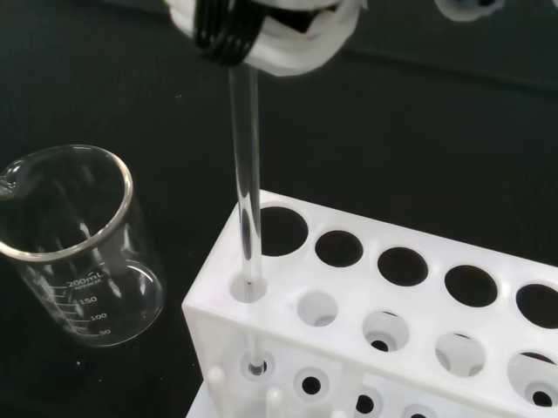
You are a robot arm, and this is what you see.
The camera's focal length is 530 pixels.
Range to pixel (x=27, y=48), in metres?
0.479
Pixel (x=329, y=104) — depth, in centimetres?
42.5
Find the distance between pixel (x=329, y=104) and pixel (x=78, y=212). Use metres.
0.220
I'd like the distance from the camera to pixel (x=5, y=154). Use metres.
0.397
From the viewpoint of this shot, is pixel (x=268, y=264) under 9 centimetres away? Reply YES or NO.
NO
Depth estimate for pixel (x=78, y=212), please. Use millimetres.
284
